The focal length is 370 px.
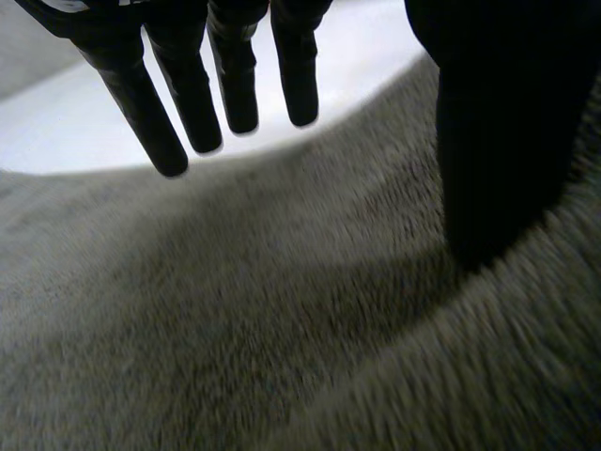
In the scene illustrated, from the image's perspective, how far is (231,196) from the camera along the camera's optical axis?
0.171 metres

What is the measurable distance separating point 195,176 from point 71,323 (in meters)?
0.092

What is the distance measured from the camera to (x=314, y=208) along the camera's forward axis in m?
0.149

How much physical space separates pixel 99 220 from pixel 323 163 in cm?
11.5

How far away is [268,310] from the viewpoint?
4.62 inches

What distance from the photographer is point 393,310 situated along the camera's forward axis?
0.106 m

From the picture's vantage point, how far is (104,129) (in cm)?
31.3

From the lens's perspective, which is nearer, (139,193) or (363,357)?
(363,357)

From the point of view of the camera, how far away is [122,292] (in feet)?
0.457

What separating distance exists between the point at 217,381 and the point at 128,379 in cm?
3.0

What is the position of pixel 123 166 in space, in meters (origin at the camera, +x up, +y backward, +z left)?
(0.040, -0.237, 0.115)

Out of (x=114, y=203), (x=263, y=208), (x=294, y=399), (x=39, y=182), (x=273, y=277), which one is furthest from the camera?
(x=39, y=182)

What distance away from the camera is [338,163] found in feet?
0.547

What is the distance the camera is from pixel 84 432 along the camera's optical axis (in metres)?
0.100

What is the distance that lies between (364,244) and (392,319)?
3.2 centimetres

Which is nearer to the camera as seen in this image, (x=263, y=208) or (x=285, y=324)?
(x=285, y=324)

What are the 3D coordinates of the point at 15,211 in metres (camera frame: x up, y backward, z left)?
(0.010, -0.213, 0.167)

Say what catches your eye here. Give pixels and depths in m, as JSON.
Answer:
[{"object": "towel", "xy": [236, 329], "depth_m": 0.115}]
